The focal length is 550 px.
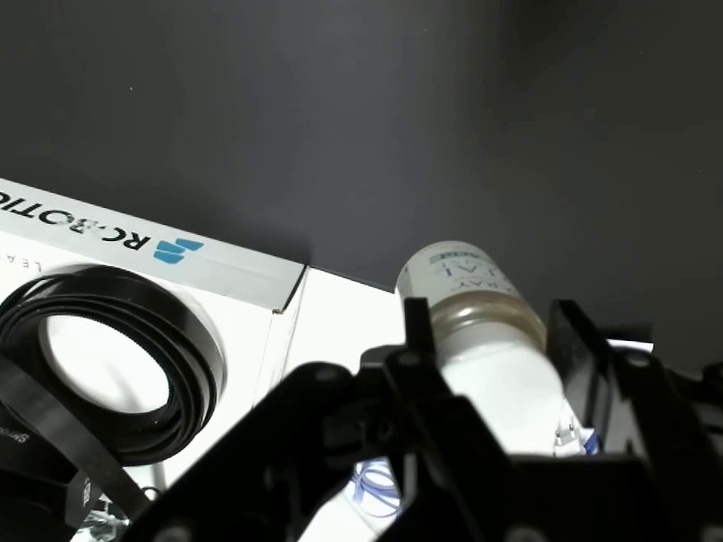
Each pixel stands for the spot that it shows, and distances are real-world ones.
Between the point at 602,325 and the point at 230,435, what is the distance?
21.64 inches

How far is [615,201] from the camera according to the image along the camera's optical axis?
1.670 ft

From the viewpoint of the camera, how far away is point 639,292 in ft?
1.800

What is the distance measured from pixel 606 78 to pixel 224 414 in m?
0.478

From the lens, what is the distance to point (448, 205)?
1.746 feet

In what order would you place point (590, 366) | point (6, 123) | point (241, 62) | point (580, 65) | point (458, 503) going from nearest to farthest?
point (458, 503)
point (590, 366)
point (580, 65)
point (241, 62)
point (6, 123)

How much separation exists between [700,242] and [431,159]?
272mm

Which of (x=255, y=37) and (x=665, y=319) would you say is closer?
(x=255, y=37)

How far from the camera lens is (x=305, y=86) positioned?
496 millimetres

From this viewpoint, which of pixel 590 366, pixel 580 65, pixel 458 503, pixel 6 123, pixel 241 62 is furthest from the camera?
pixel 6 123

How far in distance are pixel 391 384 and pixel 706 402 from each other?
6.8 centimetres

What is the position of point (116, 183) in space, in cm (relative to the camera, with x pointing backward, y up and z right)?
(-56.4, 8.7, -24.2)

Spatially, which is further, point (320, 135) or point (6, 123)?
point (6, 123)

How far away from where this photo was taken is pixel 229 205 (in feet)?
1.840

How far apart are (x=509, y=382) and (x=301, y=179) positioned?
0.417 meters

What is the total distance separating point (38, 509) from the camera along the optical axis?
1.840 feet

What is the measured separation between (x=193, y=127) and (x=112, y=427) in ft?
1.019

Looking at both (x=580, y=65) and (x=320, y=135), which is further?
(x=320, y=135)

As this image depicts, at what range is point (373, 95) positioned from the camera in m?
0.492

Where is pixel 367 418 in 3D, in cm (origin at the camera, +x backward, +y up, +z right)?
(-11.7, -3.1, 0.1)

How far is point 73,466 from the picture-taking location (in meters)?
0.561

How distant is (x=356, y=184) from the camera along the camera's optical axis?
0.534 meters

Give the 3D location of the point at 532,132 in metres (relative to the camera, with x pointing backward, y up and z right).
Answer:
(-0.489, 0.125, 0.153)
